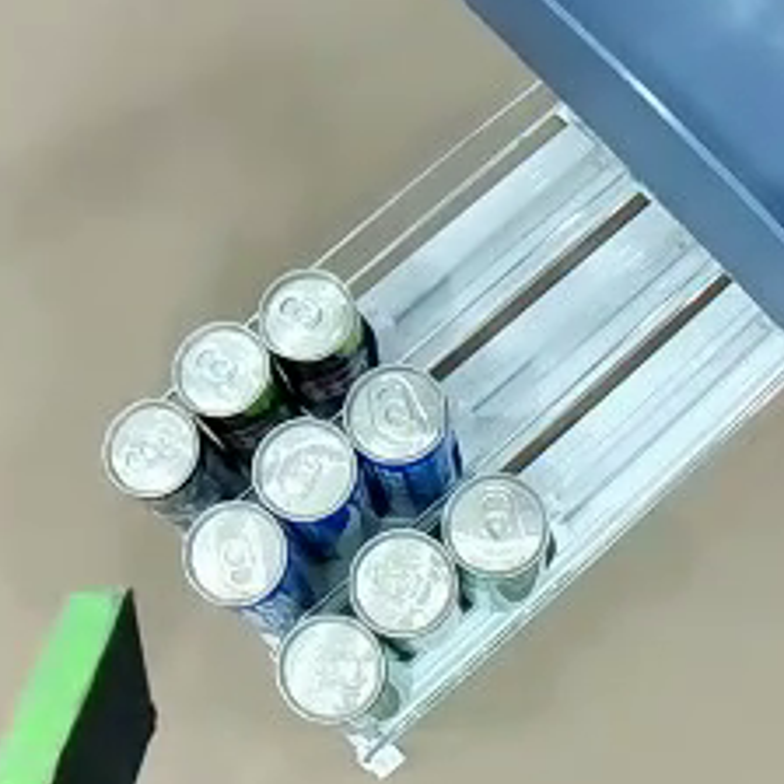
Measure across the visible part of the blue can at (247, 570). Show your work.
Actual size: about 4.7 cm
Endpoints: (215, 603), (282, 536)
Size in the image = sqrt((282 - 215)^2 + (603 - 536)^2) = 95 px
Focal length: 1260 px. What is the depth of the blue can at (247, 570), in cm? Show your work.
Distance = focal length * actual size / size in the image = 1260 * 4.7 / 95 = 62.3 cm
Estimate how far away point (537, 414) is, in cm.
75.4
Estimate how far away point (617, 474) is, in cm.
73.7
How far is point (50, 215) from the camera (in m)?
0.827
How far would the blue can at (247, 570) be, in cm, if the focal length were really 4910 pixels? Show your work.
Distance = focal length * actual size / size in the image = 4910 * 4.7 / 95 = 242.9 cm
